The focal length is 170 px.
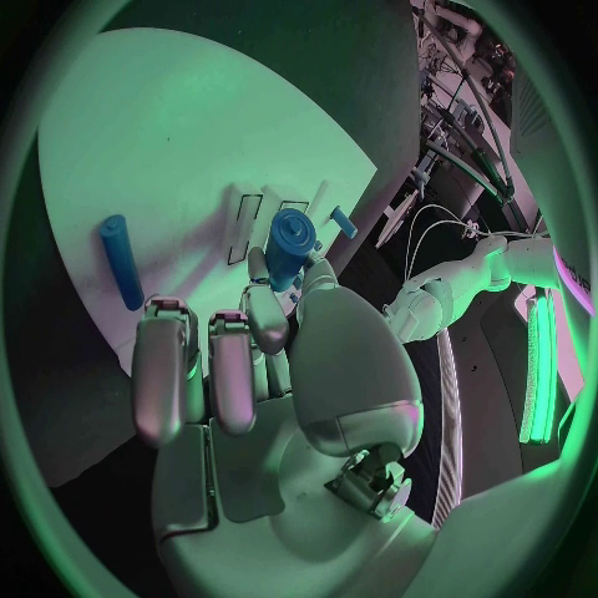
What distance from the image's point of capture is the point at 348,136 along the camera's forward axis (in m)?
0.143

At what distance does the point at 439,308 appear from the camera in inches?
10.00

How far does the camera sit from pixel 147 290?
0.095m

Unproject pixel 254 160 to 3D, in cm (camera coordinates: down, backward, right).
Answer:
(-7.6, -9.8, -2.7)

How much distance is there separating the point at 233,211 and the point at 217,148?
0.038m

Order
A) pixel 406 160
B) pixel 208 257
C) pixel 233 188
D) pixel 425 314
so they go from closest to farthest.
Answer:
1. pixel 233 188
2. pixel 208 257
3. pixel 425 314
4. pixel 406 160

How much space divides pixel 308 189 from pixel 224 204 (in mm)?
93

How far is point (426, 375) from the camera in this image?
1.565 metres

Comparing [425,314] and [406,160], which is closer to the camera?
[425,314]

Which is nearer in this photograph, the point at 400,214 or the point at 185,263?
the point at 185,263

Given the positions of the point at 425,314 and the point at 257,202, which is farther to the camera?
the point at 425,314

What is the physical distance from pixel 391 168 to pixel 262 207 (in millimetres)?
377

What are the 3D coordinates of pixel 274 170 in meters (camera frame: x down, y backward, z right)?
(-0.080, -0.116, -0.016)

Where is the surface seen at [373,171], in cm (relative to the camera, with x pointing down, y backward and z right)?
(-18.3, -24.8, 14.1)

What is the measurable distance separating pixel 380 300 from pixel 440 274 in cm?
165.9

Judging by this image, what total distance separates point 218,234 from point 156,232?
0.161ft

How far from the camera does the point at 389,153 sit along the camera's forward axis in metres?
0.248

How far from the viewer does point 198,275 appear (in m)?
0.130

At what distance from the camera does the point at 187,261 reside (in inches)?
4.37

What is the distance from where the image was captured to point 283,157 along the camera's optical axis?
0.368 ft

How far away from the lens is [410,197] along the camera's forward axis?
45.05 inches

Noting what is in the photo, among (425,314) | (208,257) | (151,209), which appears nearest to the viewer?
(151,209)
